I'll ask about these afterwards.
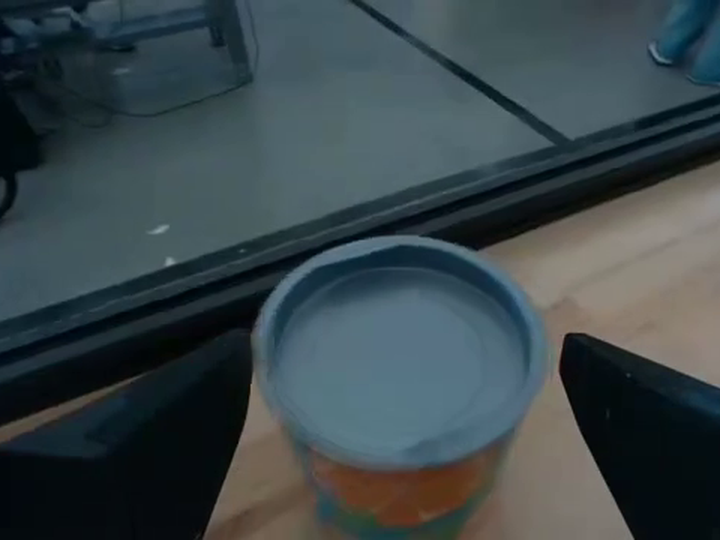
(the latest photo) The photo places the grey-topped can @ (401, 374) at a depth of 11.1 cm.
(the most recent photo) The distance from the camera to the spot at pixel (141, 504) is 6.4 cm.
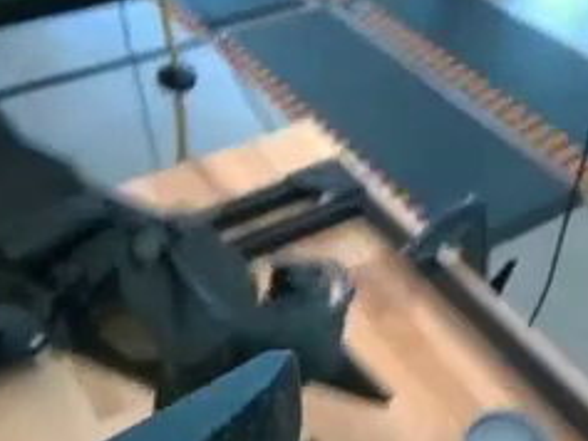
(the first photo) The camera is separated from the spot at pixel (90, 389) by 17.8 cm.
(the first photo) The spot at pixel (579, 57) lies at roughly 251.9 cm from the camera.
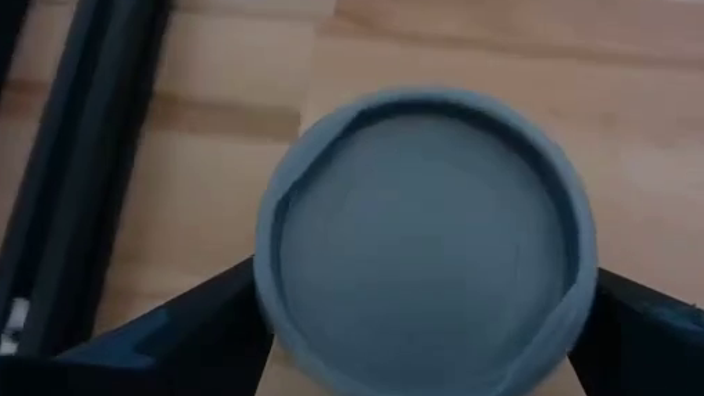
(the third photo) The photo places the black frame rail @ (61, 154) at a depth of 14.8 cm.
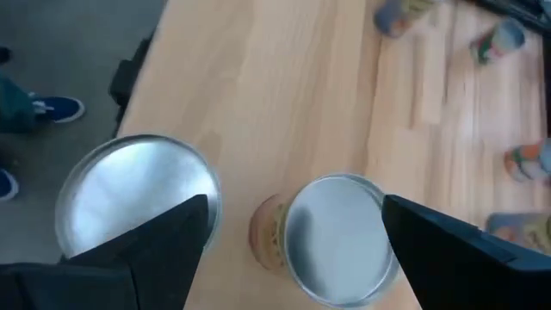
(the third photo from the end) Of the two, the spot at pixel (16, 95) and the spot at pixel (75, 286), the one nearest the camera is the spot at pixel (75, 286).
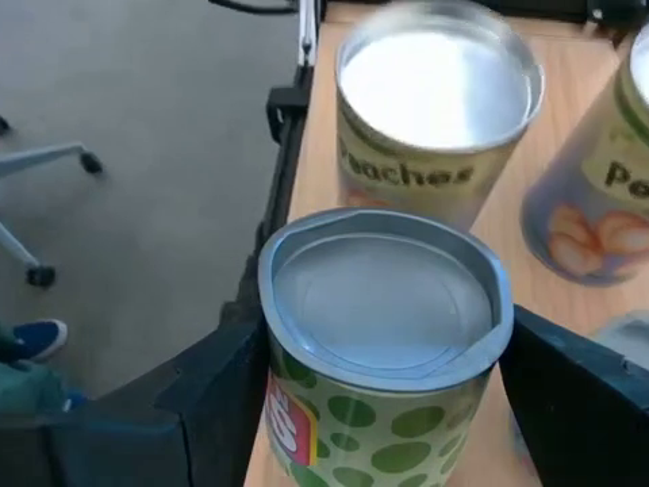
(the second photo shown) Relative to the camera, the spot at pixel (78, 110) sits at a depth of 258.0 cm.
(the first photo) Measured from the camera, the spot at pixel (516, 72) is 240.7 cm away.
